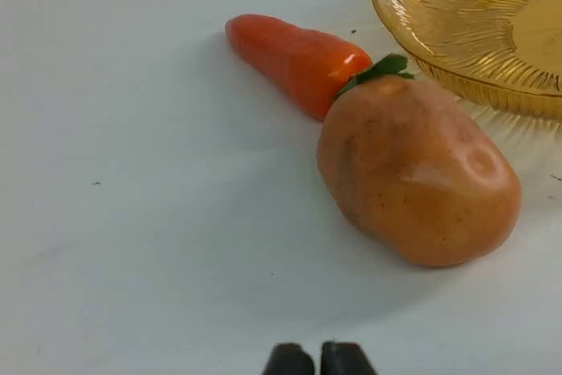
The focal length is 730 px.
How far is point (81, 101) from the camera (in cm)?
42.2
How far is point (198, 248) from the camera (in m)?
0.32
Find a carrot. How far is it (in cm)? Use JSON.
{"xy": [312, 62], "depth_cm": 35.4}
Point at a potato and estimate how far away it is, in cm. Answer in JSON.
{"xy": [419, 177], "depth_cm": 25.3}
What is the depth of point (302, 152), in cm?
36.0
